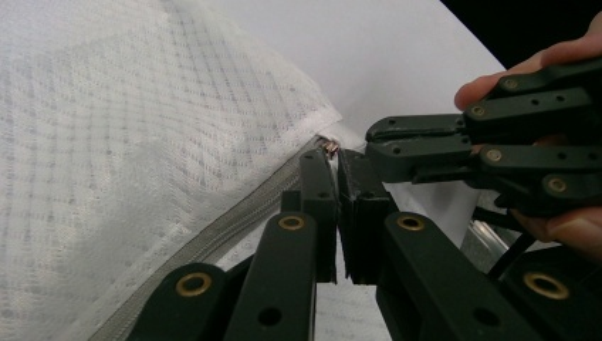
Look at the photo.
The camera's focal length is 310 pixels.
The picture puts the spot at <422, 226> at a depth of 7 centimeters.
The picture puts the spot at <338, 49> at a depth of 22 centimeters.
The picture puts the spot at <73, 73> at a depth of 13 centimeters.
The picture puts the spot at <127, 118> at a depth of 13 centimeters.
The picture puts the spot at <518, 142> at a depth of 14 centimeters.
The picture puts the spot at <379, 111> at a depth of 21 centimeters.
